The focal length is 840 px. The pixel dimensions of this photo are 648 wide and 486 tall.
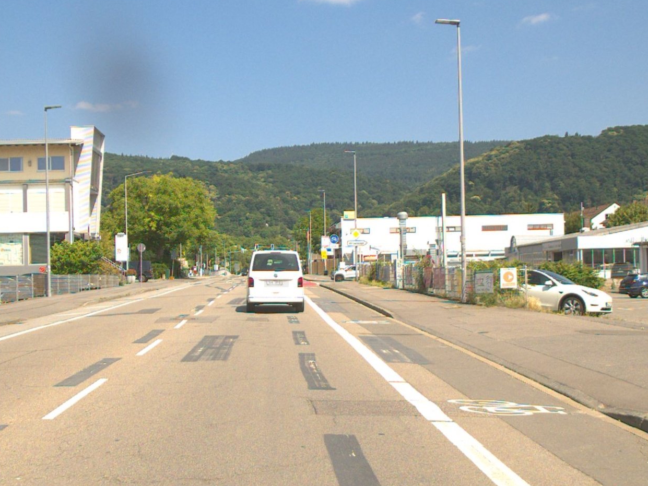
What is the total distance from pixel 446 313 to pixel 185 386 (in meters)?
14.8

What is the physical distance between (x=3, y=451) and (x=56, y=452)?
0.48 metres

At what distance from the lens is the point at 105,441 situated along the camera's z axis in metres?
7.23

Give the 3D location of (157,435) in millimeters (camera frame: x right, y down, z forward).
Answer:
(-1484, 1643, 7444)

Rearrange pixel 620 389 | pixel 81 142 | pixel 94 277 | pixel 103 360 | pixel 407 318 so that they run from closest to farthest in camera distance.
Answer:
1. pixel 620 389
2. pixel 103 360
3. pixel 407 318
4. pixel 94 277
5. pixel 81 142

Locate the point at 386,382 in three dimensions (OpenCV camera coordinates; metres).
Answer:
(0.82, 1.78, 11.24)

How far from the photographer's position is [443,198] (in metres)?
64.4

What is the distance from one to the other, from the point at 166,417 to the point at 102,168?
71106 mm

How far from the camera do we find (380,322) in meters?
22.7

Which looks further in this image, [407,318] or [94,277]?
[94,277]

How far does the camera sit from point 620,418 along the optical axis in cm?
908

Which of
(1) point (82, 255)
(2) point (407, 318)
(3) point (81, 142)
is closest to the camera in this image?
(2) point (407, 318)

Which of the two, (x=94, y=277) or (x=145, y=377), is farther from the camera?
(x=94, y=277)

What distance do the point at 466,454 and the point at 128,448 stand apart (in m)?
2.83

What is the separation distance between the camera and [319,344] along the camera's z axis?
53.3 feet

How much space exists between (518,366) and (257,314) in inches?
545

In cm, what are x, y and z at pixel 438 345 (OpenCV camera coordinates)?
(221, 190, 1641)

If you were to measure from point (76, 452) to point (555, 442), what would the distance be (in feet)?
13.9

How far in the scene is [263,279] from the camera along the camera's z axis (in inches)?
1049

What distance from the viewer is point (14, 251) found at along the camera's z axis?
224 ft

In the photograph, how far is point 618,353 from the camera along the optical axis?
13.5m

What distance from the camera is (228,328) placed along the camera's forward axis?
19926mm

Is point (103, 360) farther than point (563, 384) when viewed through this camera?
Yes
